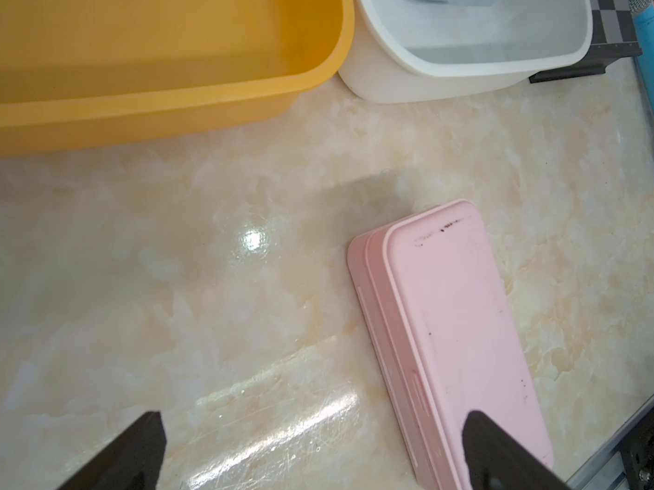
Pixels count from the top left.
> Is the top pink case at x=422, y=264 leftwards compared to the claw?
nope
